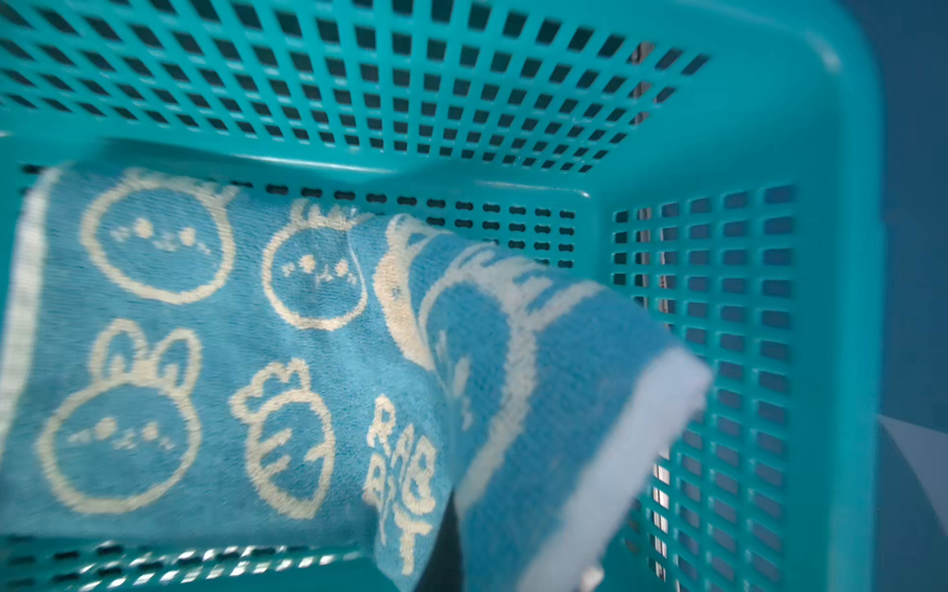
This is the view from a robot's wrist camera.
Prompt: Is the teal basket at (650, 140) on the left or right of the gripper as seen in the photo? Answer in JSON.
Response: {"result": "right"}

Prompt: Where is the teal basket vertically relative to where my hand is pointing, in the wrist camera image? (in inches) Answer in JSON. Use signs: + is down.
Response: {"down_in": -2.9}

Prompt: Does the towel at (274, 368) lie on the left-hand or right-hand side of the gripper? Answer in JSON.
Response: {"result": "left"}

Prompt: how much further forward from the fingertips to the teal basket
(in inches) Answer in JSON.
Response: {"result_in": 3.6}

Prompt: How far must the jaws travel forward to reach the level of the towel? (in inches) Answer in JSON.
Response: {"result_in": 1.7}

